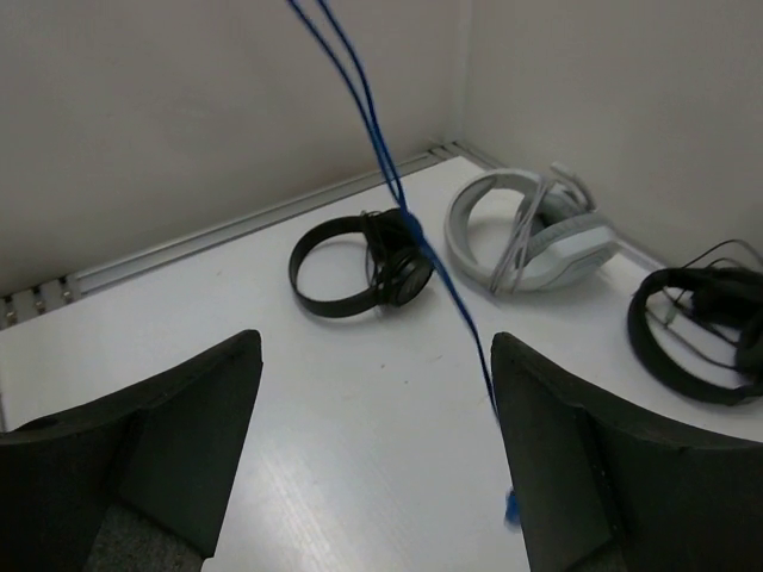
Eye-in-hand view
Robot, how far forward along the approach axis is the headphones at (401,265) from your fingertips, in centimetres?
~26.1 cm
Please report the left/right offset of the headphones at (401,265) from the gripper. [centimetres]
1.4 cm to the right
